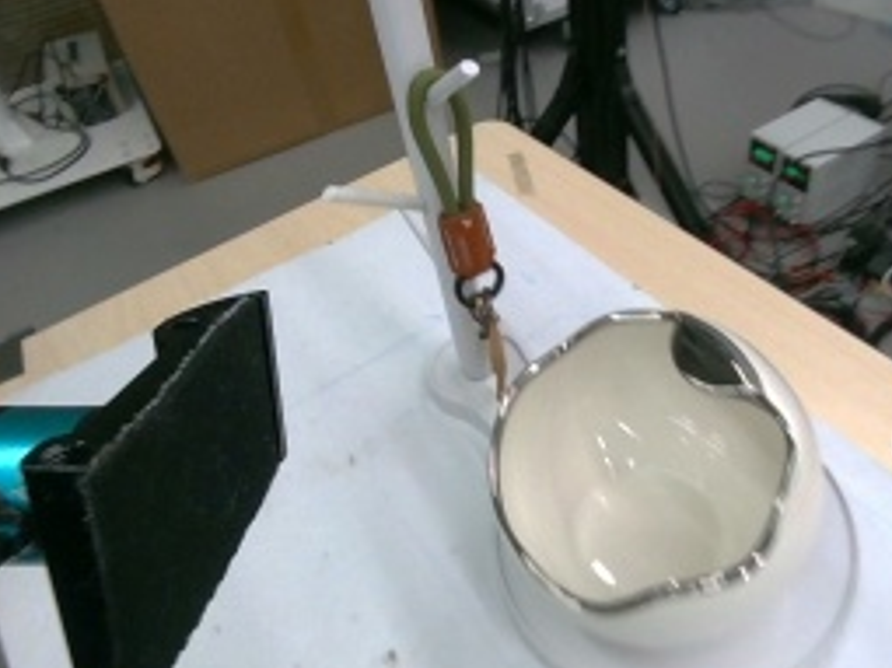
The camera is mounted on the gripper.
If the stand at (596, 96) were pushed sideways toward the image's middle, would it go left or right? left
Which way, left or right, is the wrong direction to pan the camera to centre the stand at (596, 96)? left
